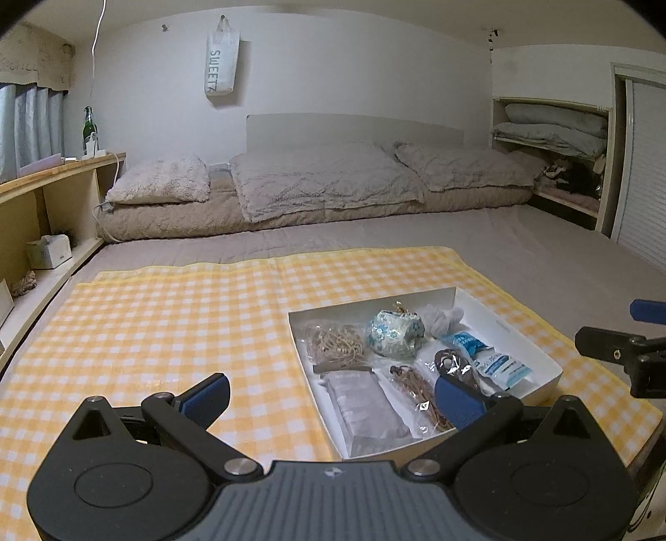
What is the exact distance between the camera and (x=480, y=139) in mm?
1509

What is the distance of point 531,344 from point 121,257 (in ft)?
3.313

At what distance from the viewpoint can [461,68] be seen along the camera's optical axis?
125.0 centimetres

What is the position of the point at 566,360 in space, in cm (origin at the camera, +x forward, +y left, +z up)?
(41.0, -39.7, -9.6)

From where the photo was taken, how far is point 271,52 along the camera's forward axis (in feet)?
3.298

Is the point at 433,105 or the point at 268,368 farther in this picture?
the point at 433,105

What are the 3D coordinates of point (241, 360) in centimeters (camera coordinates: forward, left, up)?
(44.4, 13.5, -8.4)

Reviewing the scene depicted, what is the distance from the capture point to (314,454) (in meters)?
0.300

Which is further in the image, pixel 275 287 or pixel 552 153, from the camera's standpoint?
pixel 552 153

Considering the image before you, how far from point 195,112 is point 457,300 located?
1261 mm

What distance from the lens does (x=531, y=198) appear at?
1378 mm

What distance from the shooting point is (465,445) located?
67 mm

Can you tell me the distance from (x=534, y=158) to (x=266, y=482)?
77.76 inches

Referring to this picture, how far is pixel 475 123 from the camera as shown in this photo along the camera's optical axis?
1.450 meters

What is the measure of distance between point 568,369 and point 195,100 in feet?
4.969

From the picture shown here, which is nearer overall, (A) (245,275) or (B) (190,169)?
(A) (245,275)

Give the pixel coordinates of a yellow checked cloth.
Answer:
(158, 325)

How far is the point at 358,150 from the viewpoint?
122.0 centimetres
